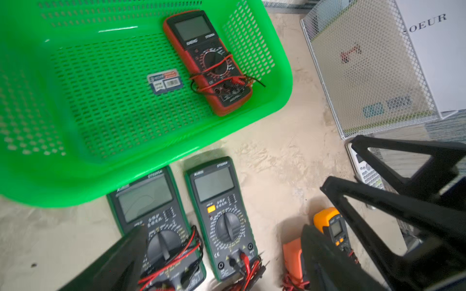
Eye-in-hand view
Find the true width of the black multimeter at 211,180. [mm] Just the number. 76
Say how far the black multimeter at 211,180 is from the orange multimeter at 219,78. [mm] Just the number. 161
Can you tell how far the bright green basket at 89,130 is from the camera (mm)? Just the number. 230
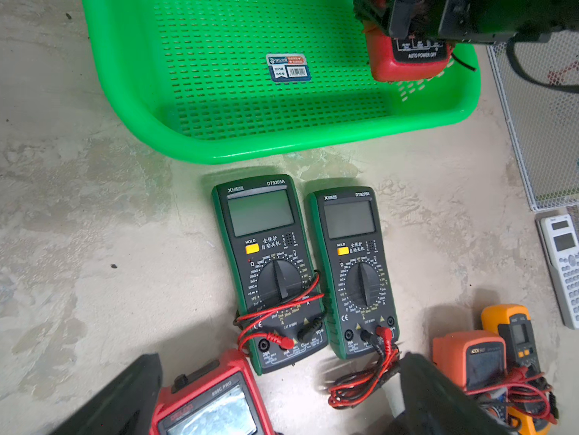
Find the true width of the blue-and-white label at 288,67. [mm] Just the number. 36
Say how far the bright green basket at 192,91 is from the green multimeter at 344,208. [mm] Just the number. 199
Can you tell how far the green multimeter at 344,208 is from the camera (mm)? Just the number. 283
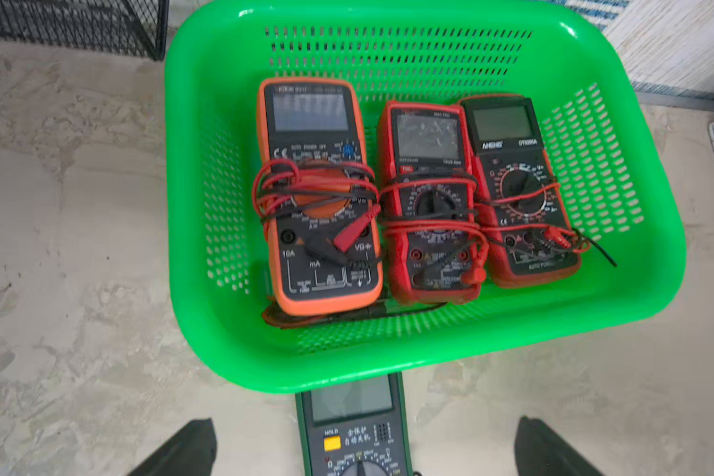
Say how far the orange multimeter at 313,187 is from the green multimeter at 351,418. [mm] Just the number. 161
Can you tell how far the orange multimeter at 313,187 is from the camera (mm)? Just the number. 218
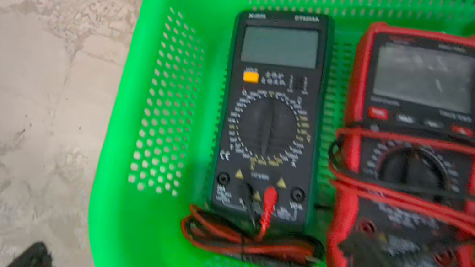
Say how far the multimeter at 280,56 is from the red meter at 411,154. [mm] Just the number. 115
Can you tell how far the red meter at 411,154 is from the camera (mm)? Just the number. 194
